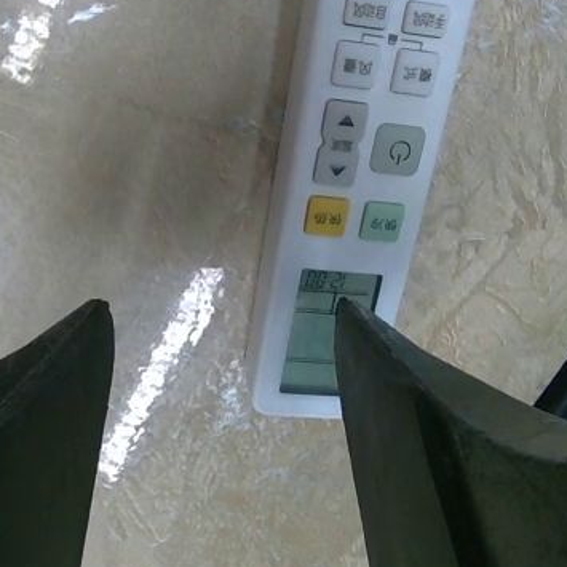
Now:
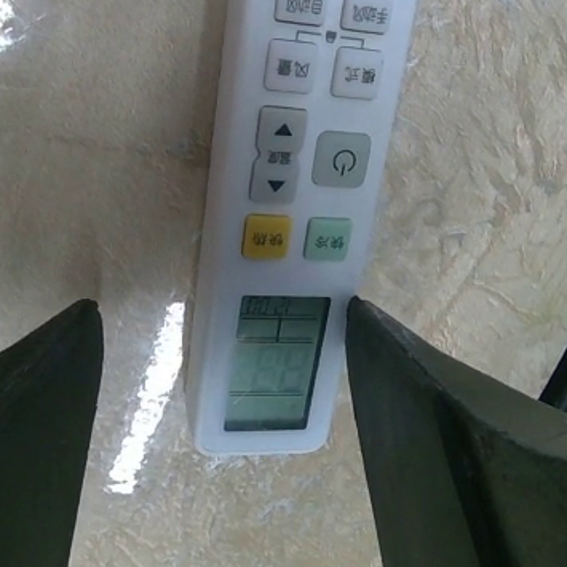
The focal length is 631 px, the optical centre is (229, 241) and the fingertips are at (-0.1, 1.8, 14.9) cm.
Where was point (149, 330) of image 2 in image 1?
[183, 288]
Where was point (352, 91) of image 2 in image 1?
[409, 88]
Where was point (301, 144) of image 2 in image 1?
[361, 134]
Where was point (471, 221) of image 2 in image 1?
[490, 230]
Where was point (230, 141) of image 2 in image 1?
[299, 128]
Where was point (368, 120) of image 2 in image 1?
[423, 115]
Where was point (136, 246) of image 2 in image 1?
[183, 209]
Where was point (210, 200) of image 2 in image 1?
[278, 179]
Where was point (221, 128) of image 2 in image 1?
[291, 116]
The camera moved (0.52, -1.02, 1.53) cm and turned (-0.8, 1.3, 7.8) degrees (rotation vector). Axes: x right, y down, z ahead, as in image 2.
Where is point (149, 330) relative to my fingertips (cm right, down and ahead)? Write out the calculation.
In image 1: (183, 288)
Lens distortion: small
With the camera's turn undone = (183, 288) rotated by (0.8, -1.3, -7.8) degrees = (175, 286)
Disparity in y = 286 − 330 = -44 px
Pixels from centre = 286 − 241 = 45 px
Depth = (focal length × move down − pixels from centre × move ahead) ÷ disparity = (631 × (-1.02) − 45 × 1.53) ÷ (-44) = (-643.62 − 68.85) ÷ (-44) = -712.47 ÷ (-44) = 16.2 cm
Right of the camera = (x − centre x) × depth ÷ focal length = (149 − 229) × 16.2 ÷ 631 = -2.1 cm
Down from the camera = (y − centre y) × depth ÷ focal length = (330 − 241) × 16.2 ÷ 631 = 2.3 cm
From the fingertips = (right, down, depth) − fingertips = (-2.1, 2.3, 16.2) − (-0.1, 1.8, 14.9) = (-2.0, 0.5, 1.3) cm
Between the fingers? maybe
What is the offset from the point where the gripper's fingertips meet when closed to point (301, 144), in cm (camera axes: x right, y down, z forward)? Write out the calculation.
In image 1: (361, 134)
Lens distortion: small
With the camera's turn undone = (361, 134) rotated by (0.8, -1.3, -7.8) degrees = (330, 109)
Disparity in y = 109 − 144 = -35 px
Pixels from centre = 109 − 241 = -132 px
Depth = (focal length × move down − pixels from centre × move ahead) ÷ disparity = (631 × (-1.02) − (-132) × 1.53) ÷ (-35) = (-643.62 − (-201.96)) ÷ (-35) = -441.66 ÷ (-35) = 12.6 cm
Right of the camera = (x − centre x) × depth ÷ focal length = (301 − 229) × 12.6 ÷ 631 = 1.4 cm
Down from the camera = (y − centre y) × depth ÷ focal length = (144 − 241) × 12.6 ÷ 631 = -1.9 cm
From the fingertips = (right, down, depth) − fingertips = (1.4, -1.9, 12.6) − (-0.1, 1.8, 14.9) = (1.5, -3.7, -2.3) cm
Between the fingers? no
